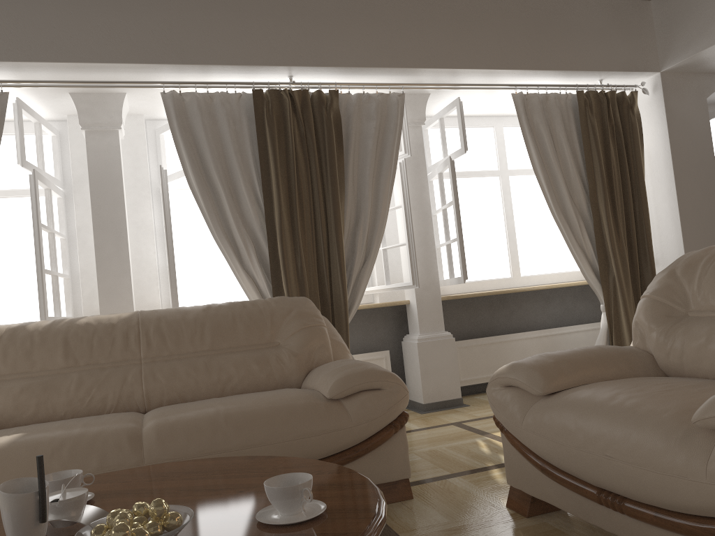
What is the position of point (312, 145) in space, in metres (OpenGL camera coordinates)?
(-0.28, 0.77, -3.89)

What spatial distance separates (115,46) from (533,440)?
3026 millimetres

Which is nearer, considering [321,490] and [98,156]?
[321,490]

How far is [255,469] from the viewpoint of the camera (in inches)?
68.2

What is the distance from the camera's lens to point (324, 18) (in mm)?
3876

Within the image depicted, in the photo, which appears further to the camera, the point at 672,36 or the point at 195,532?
the point at 672,36

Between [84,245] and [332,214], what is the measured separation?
1.72m

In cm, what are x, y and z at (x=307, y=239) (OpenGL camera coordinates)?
(-31, 18, -385)

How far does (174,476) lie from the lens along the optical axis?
1.75 metres

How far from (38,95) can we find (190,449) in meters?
2.69

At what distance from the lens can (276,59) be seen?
3.76 metres

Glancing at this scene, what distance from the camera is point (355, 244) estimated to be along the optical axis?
3997mm

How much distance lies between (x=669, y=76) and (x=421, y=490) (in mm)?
3763

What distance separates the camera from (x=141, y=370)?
277 cm

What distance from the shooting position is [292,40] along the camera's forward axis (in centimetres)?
380

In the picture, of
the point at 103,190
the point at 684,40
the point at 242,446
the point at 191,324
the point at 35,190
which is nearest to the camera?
the point at 242,446

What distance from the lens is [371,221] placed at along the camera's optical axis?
4.10 m

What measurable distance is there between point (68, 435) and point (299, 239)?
6.13 ft

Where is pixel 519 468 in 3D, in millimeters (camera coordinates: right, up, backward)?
(587, -729, -2249)

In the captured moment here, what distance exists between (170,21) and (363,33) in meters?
1.18

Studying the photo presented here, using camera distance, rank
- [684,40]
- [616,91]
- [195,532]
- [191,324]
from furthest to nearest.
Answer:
[616,91] → [684,40] → [191,324] → [195,532]

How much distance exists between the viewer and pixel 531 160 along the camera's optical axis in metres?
4.46

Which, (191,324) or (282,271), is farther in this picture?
(282,271)
